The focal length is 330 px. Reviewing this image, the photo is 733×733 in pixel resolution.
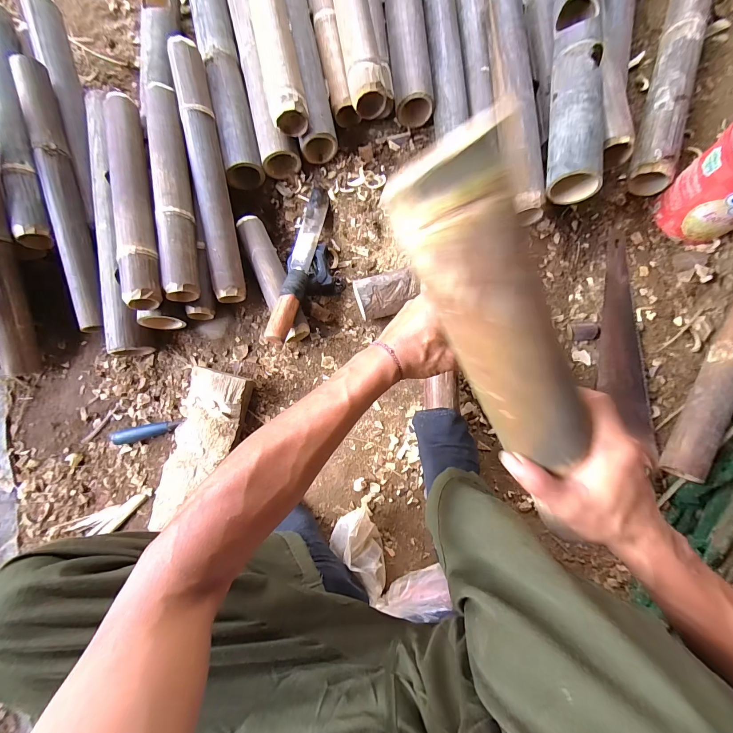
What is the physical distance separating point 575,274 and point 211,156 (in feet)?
2.29

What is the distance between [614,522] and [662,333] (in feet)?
1.74

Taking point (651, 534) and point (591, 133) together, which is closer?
point (651, 534)

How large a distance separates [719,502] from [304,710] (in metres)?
0.70

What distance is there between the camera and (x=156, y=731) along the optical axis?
158 mm

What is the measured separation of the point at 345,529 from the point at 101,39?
3.800 feet

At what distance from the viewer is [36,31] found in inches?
24.85

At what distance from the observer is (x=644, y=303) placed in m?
0.62

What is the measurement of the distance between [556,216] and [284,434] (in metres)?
0.67

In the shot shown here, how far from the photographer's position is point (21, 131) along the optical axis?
0.59m

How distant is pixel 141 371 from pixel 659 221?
100.9 cm

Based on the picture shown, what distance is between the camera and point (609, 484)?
25.1 cm

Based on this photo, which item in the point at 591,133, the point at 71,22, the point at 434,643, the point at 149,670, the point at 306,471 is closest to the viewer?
the point at 149,670

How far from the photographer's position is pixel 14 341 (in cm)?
57.3

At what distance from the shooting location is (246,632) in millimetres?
319

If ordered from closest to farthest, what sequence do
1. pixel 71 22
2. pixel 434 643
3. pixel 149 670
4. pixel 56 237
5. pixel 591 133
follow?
pixel 149 670, pixel 434 643, pixel 591 133, pixel 56 237, pixel 71 22

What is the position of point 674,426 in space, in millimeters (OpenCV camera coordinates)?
(537, 104, 584)

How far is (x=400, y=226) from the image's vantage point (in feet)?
0.63

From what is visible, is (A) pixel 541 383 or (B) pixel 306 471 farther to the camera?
(B) pixel 306 471

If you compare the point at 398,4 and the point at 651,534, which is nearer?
the point at 651,534

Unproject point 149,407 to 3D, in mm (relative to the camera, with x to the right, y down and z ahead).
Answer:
(-406, 76, 627)

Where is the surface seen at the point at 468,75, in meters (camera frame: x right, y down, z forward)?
(0.192, -0.548, 0.631)

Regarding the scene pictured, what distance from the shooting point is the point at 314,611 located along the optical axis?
369 millimetres
